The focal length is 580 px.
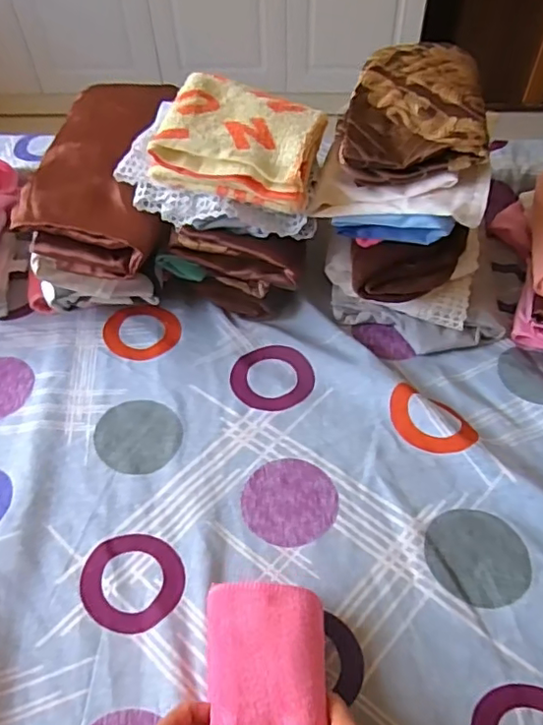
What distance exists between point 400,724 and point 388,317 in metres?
0.421

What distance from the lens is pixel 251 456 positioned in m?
0.606

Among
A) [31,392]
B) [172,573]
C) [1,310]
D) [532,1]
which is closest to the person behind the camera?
[172,573]

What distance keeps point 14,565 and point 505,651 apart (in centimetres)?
44.7

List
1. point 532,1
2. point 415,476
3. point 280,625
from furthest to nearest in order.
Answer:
point 532,1 > point 415,476 > point 280,625

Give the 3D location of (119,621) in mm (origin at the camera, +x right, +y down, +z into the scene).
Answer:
(-135, 230, 509)

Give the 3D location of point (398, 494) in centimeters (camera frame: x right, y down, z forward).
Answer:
(12.9, 13.3, 57.7)

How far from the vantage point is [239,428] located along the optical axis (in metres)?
0.626

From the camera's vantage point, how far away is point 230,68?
1.553m

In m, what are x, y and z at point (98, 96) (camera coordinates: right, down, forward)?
(-0.205, -0.315, 0.692)

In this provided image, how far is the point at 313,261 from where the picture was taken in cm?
74.1

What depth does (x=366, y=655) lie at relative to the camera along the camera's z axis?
1.602 ft

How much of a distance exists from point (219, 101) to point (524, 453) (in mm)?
491

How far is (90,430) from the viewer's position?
0.628 metres

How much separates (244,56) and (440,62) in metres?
1.063

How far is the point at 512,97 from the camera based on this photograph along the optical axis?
155.2cm

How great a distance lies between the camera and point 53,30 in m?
1.531

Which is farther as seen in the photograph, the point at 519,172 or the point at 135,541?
the point at 519,172

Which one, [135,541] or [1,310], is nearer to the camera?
[135,541]

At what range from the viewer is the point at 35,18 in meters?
1.513

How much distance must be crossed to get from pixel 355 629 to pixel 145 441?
0.933 feet

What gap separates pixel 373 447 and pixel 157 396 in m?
0.247

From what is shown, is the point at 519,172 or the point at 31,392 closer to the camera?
the point at 31,392
